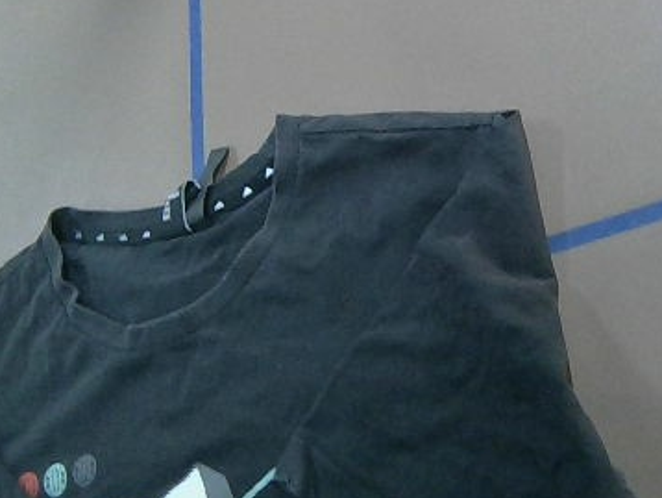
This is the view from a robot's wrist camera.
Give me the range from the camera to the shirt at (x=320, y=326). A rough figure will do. It's roughly 48 cm from the lens.
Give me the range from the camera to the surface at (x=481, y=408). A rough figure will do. It's roughly 41 cm from the lens.
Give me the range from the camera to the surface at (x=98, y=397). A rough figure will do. It's roughly 54 cm from the lens.
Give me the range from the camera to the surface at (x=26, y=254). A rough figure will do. It's roughly 62 cm from the lens.
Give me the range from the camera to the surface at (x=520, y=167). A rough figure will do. It's roughly 43 cm from the lens.
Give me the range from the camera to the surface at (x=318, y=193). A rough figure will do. It's roughly 51 cm from the lens.
